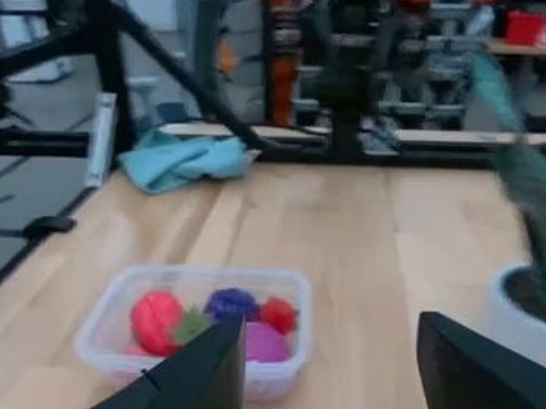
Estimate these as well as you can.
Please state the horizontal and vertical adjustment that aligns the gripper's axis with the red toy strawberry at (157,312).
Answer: 114 mm to the left, 128 mm down
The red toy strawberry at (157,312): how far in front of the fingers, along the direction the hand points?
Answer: 252 mm
